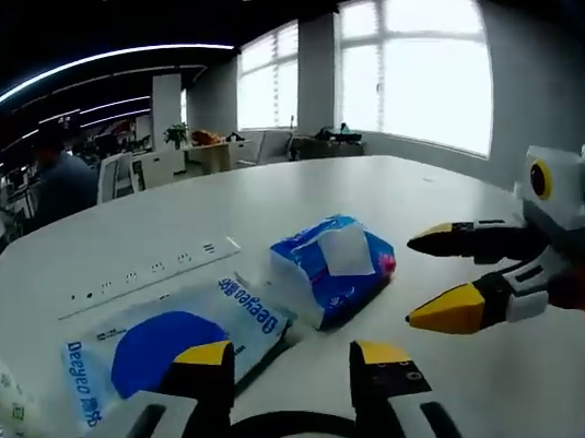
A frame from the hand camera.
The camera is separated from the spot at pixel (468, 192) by 0.728 meters.
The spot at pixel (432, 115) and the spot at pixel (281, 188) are 1.854 meters apart.
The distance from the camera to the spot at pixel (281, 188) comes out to 0.646 meters.
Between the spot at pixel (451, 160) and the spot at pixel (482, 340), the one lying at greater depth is the spot at pixel (451, 160).
